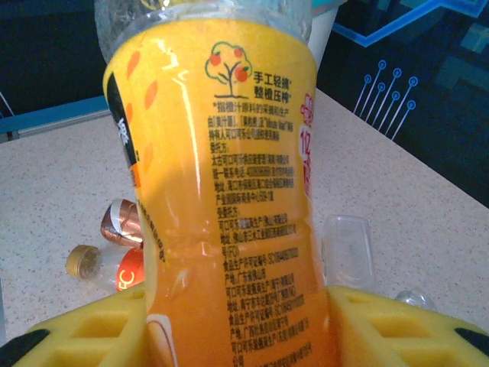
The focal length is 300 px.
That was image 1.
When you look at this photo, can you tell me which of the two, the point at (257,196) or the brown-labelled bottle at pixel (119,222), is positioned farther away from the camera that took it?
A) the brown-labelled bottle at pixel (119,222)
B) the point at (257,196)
A
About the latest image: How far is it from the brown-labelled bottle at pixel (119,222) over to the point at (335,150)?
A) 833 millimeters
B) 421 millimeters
B
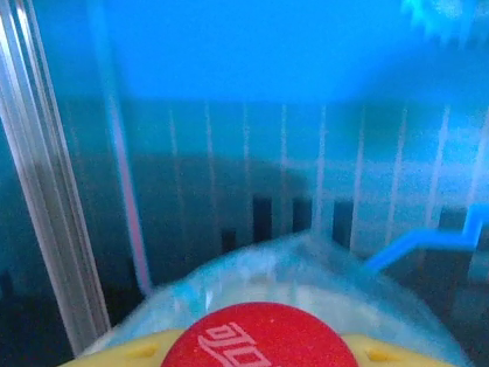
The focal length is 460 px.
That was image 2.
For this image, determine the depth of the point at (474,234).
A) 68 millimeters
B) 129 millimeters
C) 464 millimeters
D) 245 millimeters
C
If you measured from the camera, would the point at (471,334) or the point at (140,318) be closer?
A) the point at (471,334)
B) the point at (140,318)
B
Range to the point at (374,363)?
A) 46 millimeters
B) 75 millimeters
B
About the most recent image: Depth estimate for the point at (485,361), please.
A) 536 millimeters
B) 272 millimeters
A
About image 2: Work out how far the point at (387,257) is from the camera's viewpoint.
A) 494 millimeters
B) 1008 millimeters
A
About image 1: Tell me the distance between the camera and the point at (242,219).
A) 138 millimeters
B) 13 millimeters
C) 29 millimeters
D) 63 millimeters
D
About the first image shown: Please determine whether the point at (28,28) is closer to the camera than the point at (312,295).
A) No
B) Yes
A
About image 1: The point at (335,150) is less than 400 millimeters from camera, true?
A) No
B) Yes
A
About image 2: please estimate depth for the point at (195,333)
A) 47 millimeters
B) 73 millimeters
B
